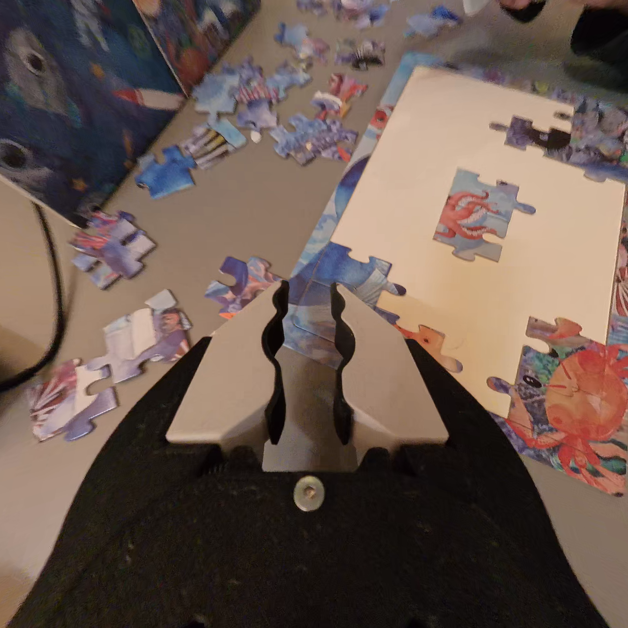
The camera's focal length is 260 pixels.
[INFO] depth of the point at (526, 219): 19.5 cm
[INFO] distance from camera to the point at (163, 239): 19.5 cm
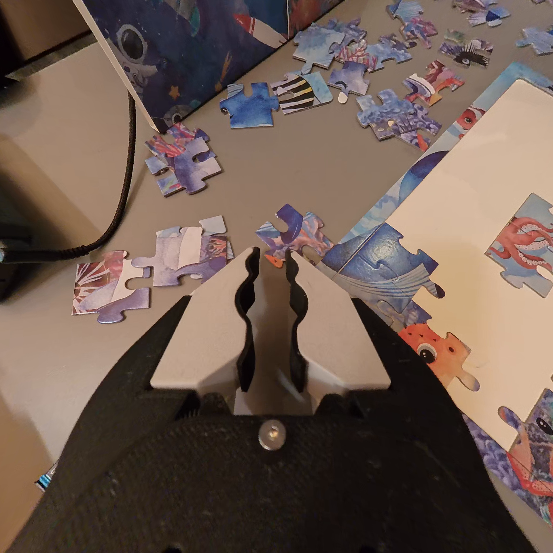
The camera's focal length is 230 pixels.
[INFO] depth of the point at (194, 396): 6.2 cm
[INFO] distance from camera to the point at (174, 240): 15.9 cm
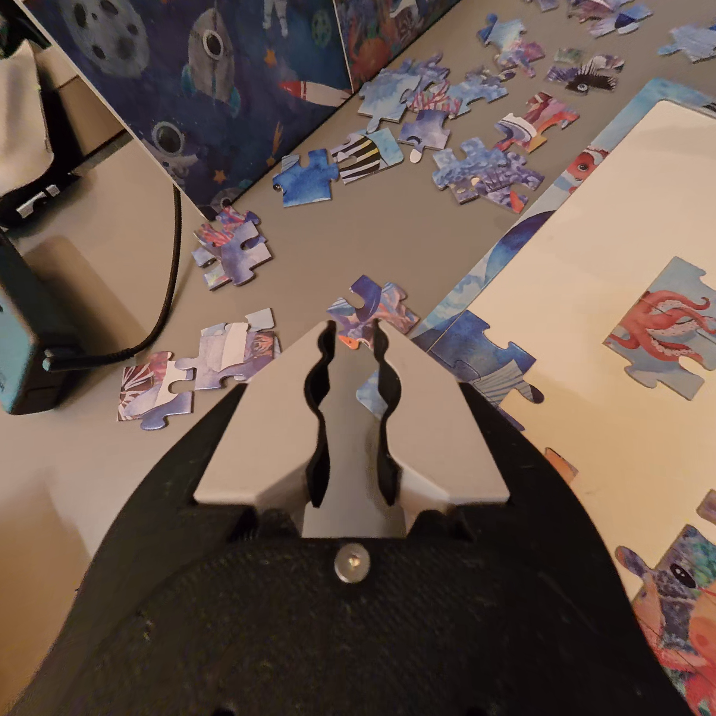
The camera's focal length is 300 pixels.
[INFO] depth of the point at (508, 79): 22.3 cm
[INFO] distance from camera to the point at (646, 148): 19.4 cm
